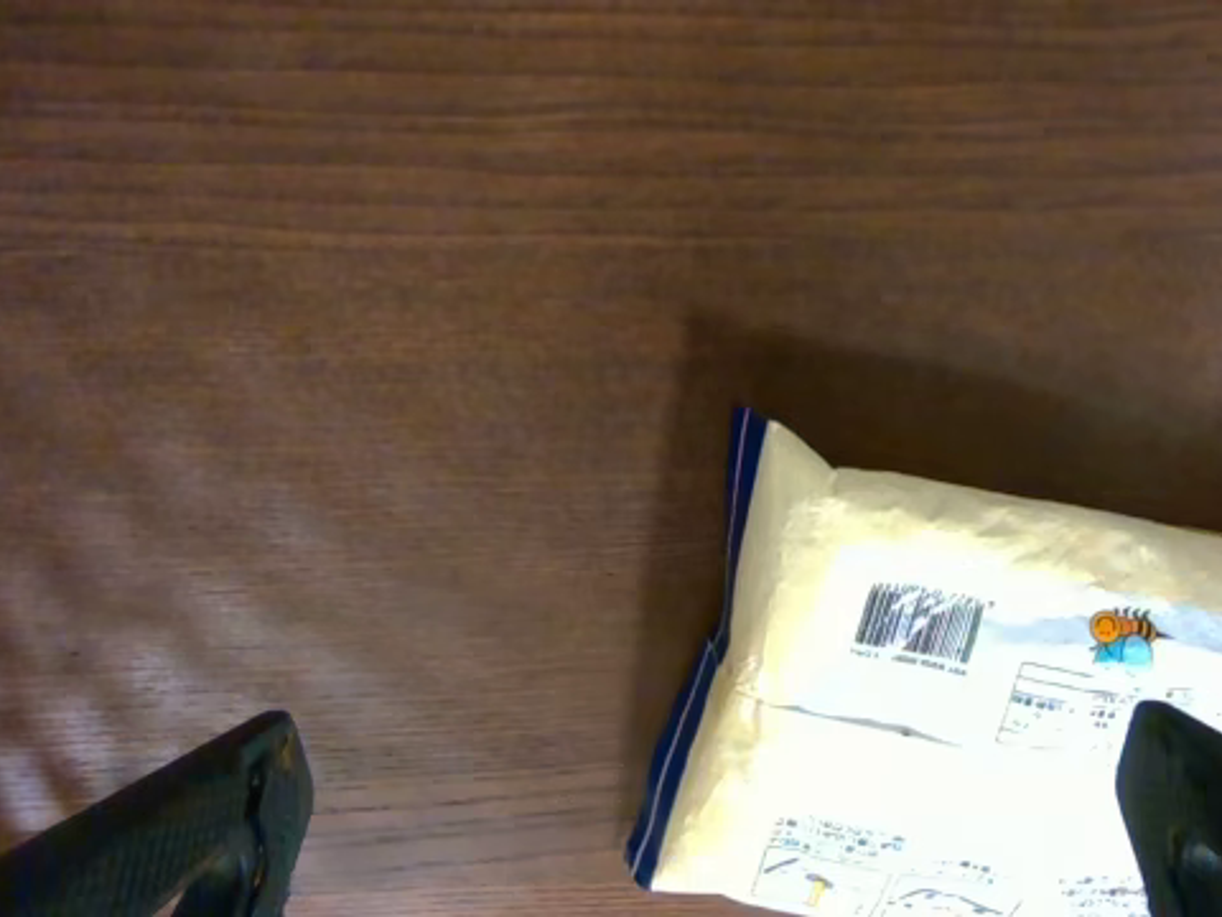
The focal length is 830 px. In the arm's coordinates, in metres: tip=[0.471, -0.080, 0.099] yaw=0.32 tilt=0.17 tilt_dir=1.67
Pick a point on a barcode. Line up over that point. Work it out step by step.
Barcode: pixel (917, 620)
Going straight down, the gripper lands at: (702, 472)
Gap right in the picture ≈ 0.045 m
Gap up in the picture ≈ -0.021 m
Picture right, in the arm's axes = (cos(yaw), sin(yaw)) = (cos(0.32), sin(0.32)) = (0.949, 0.315)
Picture up, in the arm's axes = (-sin(yaw), cos(yaw)) = (-0.315, 0.949)
Move = gap right × picture right + gap up × picture up = 0.045 × (0.949, 0.315) + (-0.021) × (-0.315, 0.949) = (0.049, -0.006) m
New position = tip + move = (0.471, -0.080) + (0.049, -0.006) = (0.520, -0.086) m
Distance to move = √(0.049² + (-0.006)²) = 0.049 m
Already lined up (within 0.02 m)? 0.049 ≥ 0.02, so no
